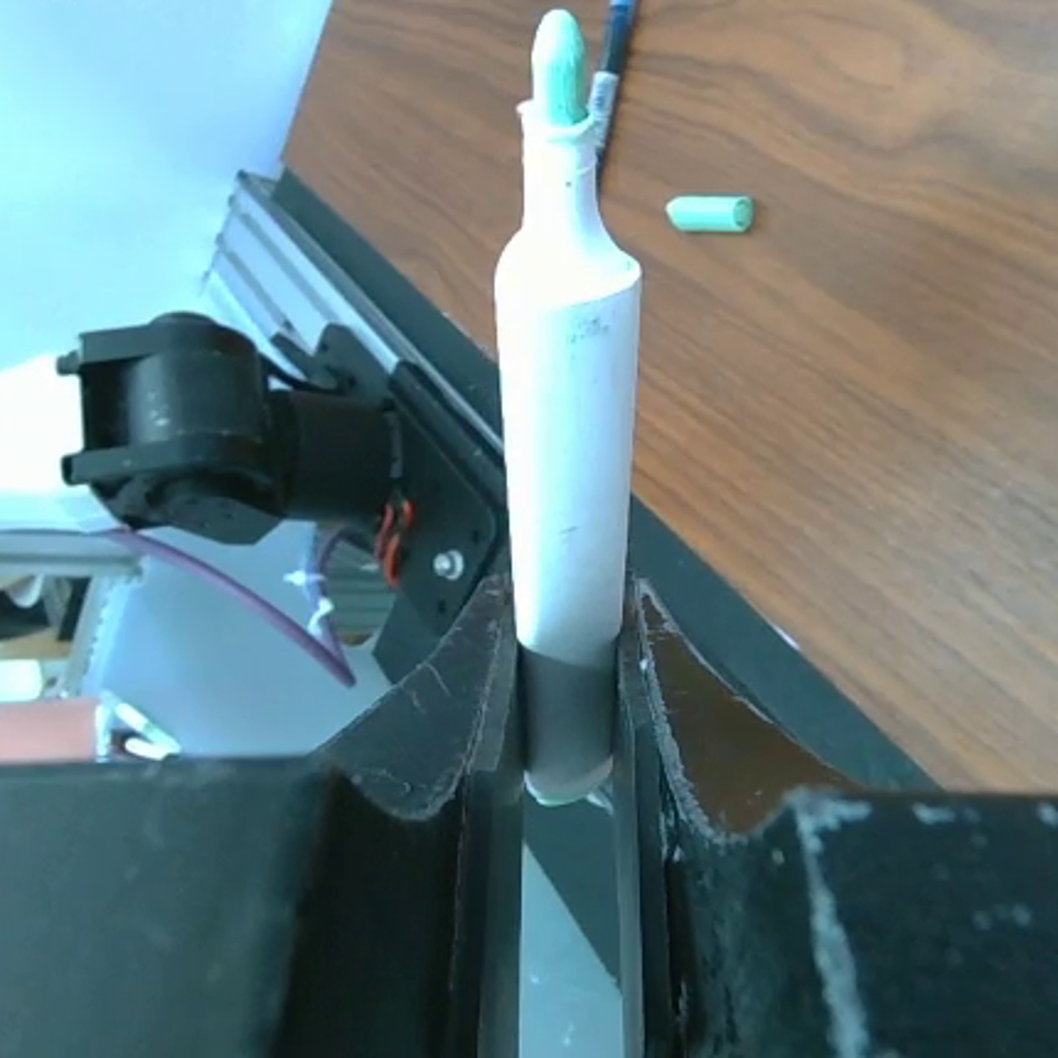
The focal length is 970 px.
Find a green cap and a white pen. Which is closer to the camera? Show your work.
Green cap: pixel (712, 212), depth ≈ 34.9 cm
White pen: pixel (574, 394), depth ≈ 9.3 cm
Depths: 9.3 < 34.9
Answer: white pen
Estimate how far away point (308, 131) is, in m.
0.615
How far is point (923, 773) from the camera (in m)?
0.283
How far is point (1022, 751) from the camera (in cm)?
26.3
